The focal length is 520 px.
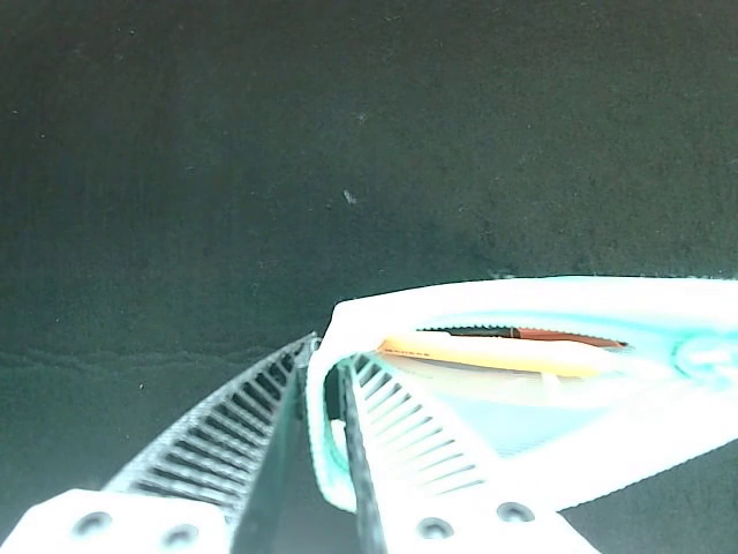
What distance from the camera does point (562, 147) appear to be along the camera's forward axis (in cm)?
23.8

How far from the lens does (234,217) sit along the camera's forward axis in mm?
245

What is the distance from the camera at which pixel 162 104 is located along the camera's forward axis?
25.1 centimetres

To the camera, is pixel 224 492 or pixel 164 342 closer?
pixel 224 492

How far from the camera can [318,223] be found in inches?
9.55

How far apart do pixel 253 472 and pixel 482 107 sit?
198 mm

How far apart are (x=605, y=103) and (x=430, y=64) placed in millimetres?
82

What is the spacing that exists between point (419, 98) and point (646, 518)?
0.216m

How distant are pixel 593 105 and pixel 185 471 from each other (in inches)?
8.94

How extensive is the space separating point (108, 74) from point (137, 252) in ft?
0.286

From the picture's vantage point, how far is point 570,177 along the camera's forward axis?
23.8 cm

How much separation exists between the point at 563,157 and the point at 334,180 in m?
0.105

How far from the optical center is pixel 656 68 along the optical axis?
0.780 feet

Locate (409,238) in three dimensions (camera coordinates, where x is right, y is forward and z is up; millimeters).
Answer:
(19, 240, 15)

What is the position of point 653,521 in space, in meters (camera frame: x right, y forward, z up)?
(0.127, 0.233, -0.111)

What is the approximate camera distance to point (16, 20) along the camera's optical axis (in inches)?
9.90

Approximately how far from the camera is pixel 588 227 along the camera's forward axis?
0.238 meters

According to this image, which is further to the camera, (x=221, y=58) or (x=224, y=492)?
(x=221, y=58)

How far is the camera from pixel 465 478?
0.092 meters

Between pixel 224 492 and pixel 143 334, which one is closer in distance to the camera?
pixel 224 492

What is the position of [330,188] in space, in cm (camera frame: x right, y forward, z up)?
(-1.8, 24.3, 3.9)
